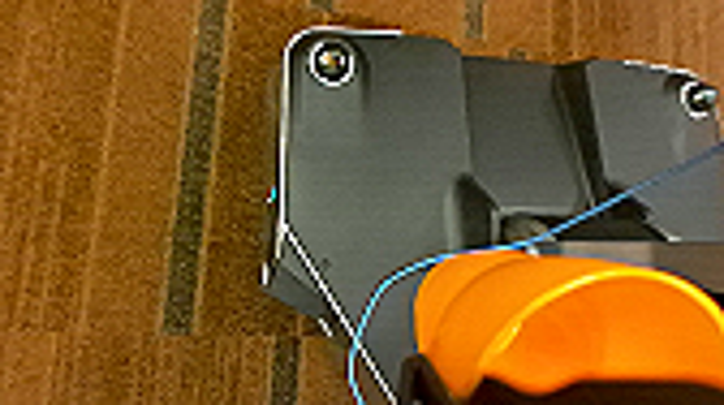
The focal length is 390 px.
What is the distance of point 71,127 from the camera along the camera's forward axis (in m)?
0.654

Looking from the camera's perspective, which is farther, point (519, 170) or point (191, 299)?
point (191, 299)

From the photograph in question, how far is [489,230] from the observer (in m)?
0.442

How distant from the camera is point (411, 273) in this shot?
1.380 ft

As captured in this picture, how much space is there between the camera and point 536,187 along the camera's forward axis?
0.527 meters

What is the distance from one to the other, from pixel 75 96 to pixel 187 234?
0.298 m

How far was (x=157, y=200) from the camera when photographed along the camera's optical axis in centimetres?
67.0

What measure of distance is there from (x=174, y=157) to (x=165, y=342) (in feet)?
1.037

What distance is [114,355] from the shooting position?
641mm

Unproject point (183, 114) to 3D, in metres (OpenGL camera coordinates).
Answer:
(-0.316, 0.157, -0.690)

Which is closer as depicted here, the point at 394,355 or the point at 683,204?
the point at 394,355

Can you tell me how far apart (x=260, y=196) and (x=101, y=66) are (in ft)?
1.142

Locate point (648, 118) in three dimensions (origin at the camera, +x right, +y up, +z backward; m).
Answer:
(0.408, 0.120, -0.555)

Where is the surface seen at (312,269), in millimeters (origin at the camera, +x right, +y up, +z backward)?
(-52, -70, -410)

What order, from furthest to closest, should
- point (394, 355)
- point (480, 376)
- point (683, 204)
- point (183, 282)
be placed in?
1. point (183, 282)
2. point (683, 204)
3. point (394, 355)
4. point (480, 376)

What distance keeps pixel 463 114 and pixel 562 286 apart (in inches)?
14.79

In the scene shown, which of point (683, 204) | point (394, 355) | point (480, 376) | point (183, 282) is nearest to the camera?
point (480, 376)

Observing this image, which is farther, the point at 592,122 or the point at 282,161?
the point at 592,122

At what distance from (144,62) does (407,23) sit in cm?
50.4

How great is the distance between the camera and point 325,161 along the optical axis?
0.439m

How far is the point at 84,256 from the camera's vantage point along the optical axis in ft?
2.106

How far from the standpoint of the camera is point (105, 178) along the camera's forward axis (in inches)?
25.87

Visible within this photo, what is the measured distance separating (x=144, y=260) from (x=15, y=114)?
0.317 meters
